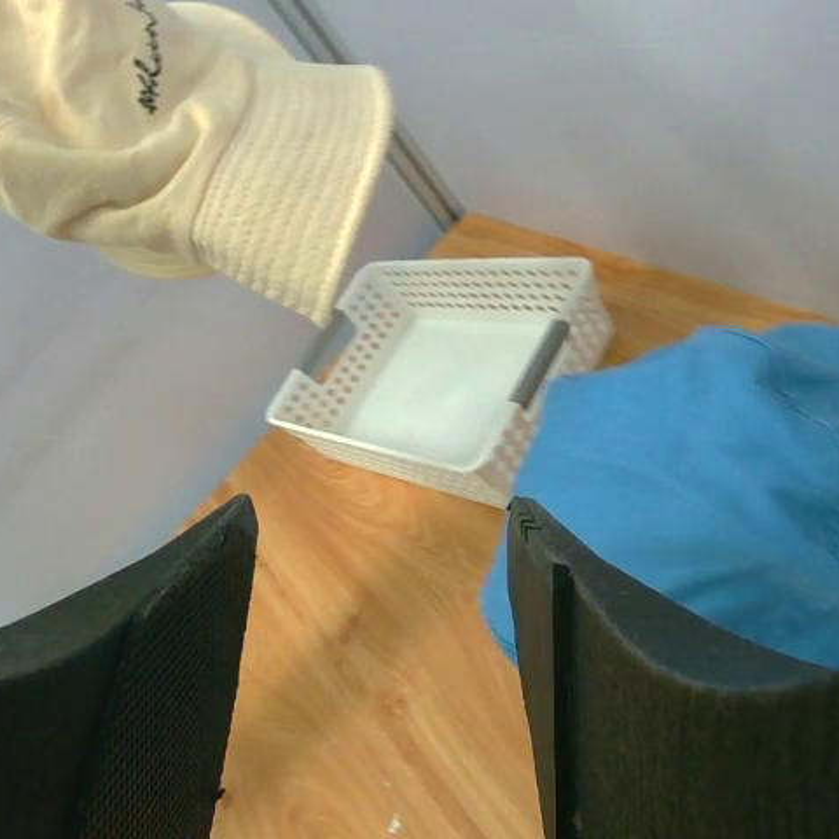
> Could you tell me how far to the left or right the blue hat seen at (789, 471) is from the fingers? Measure in centimetres. Answer in JSON. Positive means right.
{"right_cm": 11.7}
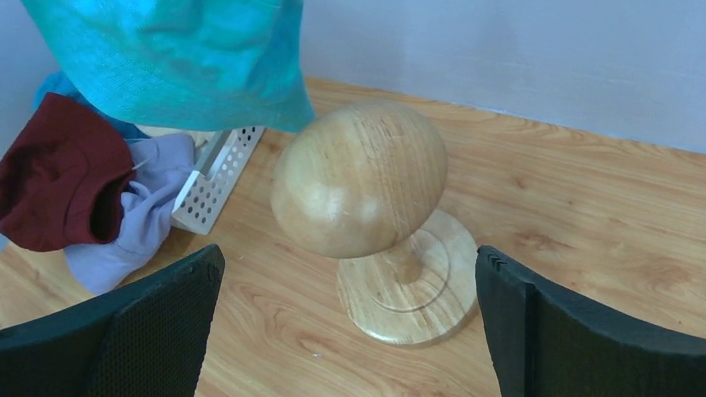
> Could you tell me how far to the left or right the teal hat seen at (172, 34) is from the fingers? Measure in centimetres. Answer in JSON. Count right as positive.
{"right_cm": -10.1}
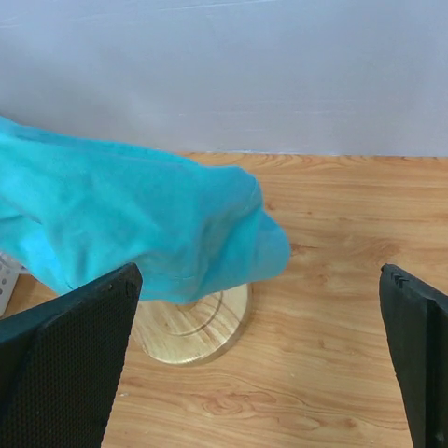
> Could you tell me how far to the left or right the wooden stand seen at (185, 333) is from the fingers? Measure in centimetres. Answer in JSON. Positive means right.
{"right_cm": -9.8}
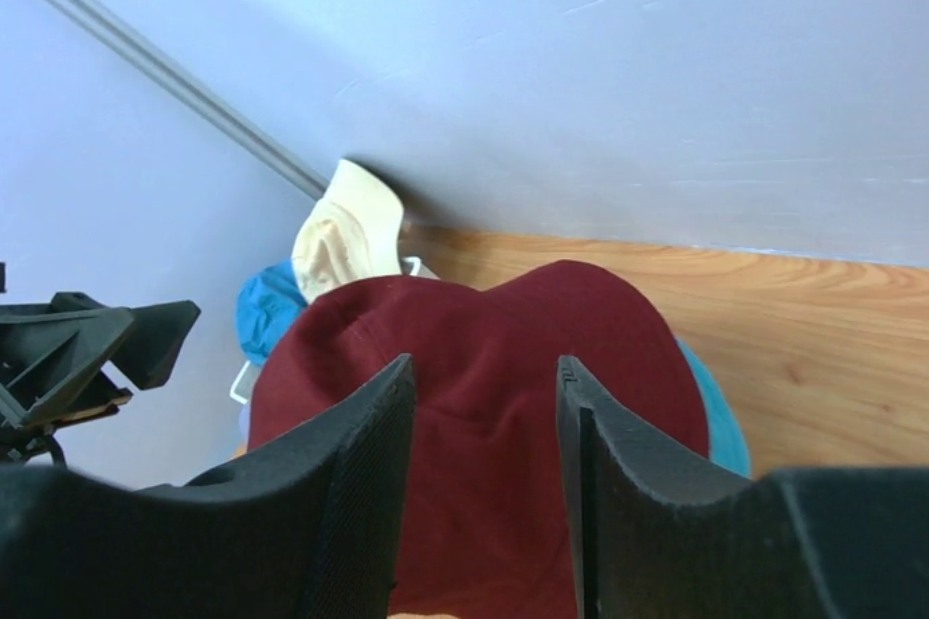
> Could you tell me how far to the left or right the red hat seen at (482, 552) is from the fingers? Measure in centimetres. Answer in JSON. Count right as positive.
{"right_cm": -0.5}
